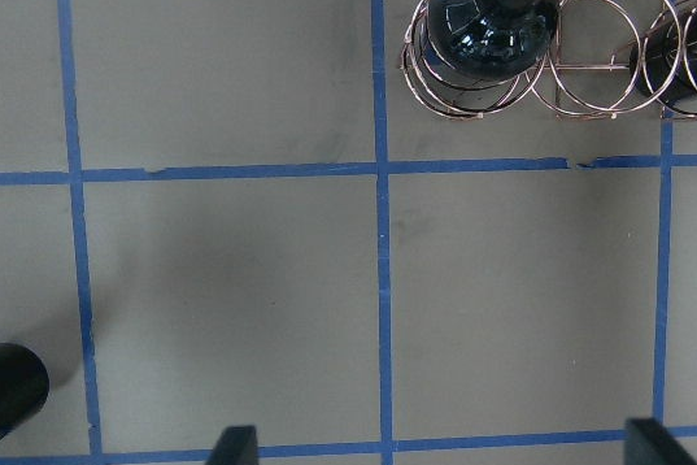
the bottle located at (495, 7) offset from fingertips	Right: 37 mm / up: 146 mm / forward: 142 mm.
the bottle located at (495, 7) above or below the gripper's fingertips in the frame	Above.
